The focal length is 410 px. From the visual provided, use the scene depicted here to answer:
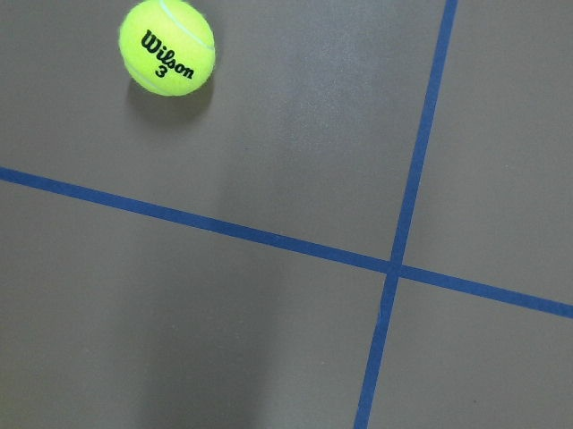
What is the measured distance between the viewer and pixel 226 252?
32.7 cm

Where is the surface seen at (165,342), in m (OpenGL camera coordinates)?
(-0.094, -0.101, -0.319)

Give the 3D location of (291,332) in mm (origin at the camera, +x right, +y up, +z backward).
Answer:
(4, -93, -321)

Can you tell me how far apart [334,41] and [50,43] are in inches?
9.37

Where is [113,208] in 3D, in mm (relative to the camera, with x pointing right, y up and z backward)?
(-138, 3, -330)

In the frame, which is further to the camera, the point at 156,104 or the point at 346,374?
the point at 156,104

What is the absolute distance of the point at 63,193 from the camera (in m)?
0.330

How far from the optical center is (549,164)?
338mm

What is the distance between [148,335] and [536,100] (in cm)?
36.9

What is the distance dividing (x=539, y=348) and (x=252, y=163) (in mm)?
269

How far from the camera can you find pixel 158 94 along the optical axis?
0.341 metres

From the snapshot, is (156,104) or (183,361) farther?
(156,104)

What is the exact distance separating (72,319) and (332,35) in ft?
1.022

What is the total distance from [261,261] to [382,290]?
98 mm

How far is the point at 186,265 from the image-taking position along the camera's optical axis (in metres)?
0.326

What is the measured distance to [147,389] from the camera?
12.41 inches

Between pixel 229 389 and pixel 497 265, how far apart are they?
0.758ft

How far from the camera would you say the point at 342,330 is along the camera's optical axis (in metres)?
0.321

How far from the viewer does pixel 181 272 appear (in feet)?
1.067

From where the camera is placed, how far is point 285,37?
0.347 meters
